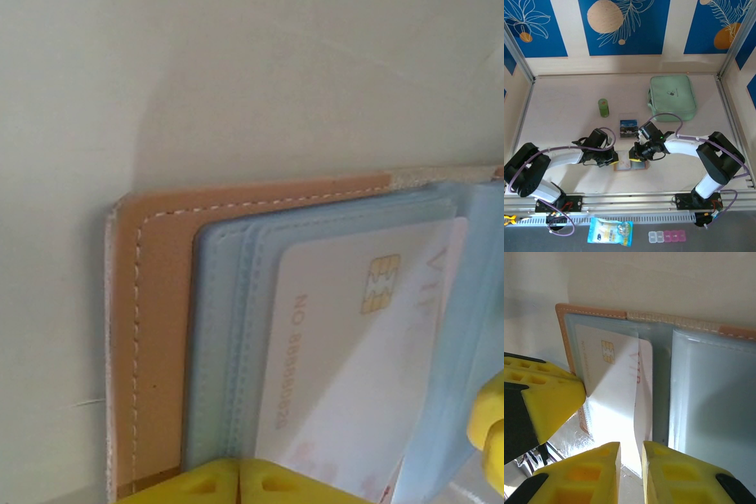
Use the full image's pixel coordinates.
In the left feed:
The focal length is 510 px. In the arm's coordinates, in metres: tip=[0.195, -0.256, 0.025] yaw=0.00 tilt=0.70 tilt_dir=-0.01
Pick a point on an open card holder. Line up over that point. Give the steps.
Open card holder: at (155, 326)
Going straight down, the gripper lands at: (208, 457)
Offset right in the image ≈ -0.012 m
Offset up in the image ≈ 0.037 m
Image right, in the arm's axes = (cos(yaw), sin(yaw)) = (cos(0.00), sin(0.00)) = (1.000, 0.000)
Image up, in the arm's axes = (-sin(yaw), cos(yaw)) = (0.000, 1.000)
Move = offset right × image right + offset up × image up = -0.012 × (1.000, 0.000) + 0.037 × (0.000, 1.000) = (-0.012, 0.037) m
Goal = tip + move = (0.195, -0.256) + (-0.012, 0.037) = (0.183, -0.219) m
Length of the move = √((-0.012)² + 0.037²) = 0.039 m
Already lined up (within 0.02 m)? 0.039 ≥ 0.02, so no
